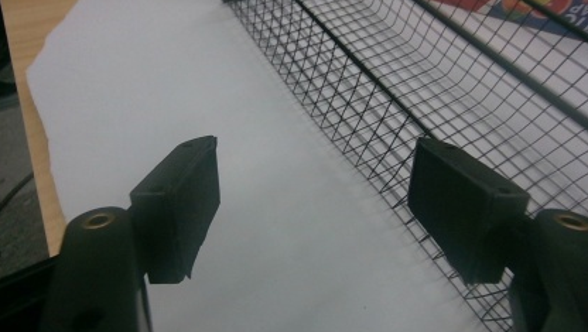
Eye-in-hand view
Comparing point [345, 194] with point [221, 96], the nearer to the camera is point [345, 194].
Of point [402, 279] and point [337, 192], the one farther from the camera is point [337, 192].
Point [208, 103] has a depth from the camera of 24.5 centimetres.
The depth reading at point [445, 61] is 29.9 centimetres.
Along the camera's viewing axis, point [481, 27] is 33.9 centimetres out.
